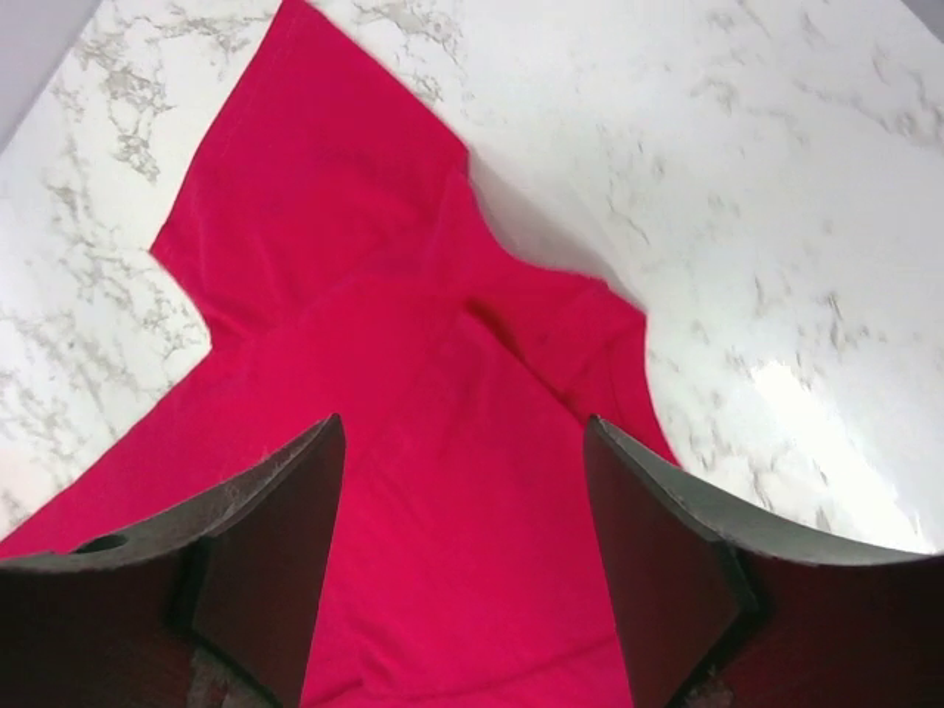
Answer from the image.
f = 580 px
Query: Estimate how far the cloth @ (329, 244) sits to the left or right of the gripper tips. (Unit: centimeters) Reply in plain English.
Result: Measured left/right from the fingertips, the cloth @ (329, 244) sits 7.9 cm left.
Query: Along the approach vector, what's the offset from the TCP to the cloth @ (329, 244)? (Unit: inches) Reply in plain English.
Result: For the fingertips to be even with the cloth @ (329, 244), the arm must advance 7.4 in.
